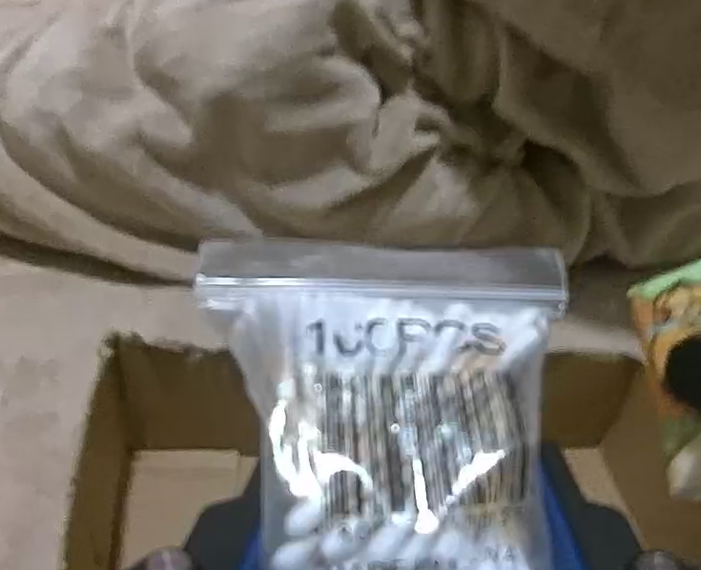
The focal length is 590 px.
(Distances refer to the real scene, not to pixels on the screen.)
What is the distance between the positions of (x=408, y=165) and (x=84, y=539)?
0.299m

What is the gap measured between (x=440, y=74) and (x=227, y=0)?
0.157m

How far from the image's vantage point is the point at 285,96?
34.3cm

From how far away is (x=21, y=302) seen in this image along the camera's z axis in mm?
352

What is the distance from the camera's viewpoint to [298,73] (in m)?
0.340

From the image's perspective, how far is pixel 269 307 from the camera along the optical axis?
0.378 ft

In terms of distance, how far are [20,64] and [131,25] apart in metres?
0.091

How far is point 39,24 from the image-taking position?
38.5cm

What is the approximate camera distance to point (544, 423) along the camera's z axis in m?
0.283

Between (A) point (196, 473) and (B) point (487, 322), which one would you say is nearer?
(B) point (487, 322)

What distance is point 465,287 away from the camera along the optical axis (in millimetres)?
125

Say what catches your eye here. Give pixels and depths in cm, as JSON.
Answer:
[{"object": "open cardboard box", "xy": [109, 449], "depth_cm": 21.7}, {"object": "heaped tan blanket", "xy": [414, 77], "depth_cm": 39.6}]

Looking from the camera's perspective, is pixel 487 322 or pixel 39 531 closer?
pixel 487 322

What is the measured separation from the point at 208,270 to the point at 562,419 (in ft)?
0.724

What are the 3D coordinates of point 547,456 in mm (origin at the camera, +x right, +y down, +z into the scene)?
(38, 33, 105)

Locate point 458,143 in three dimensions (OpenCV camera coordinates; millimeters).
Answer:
(76, -102, 409)

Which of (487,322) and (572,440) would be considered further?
(572,440)

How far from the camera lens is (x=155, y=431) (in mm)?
253
